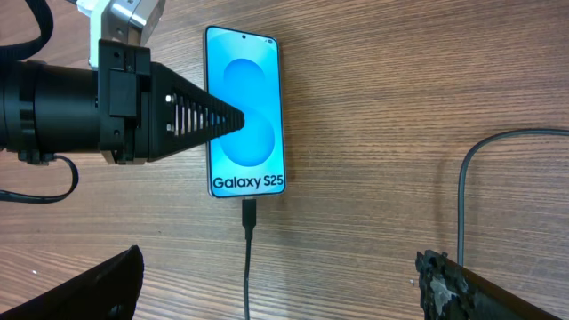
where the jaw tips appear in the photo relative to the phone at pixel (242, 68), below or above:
below
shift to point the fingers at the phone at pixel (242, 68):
3.6cm left, 3.9cm up
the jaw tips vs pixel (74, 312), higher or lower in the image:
higher
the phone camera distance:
25.1cm
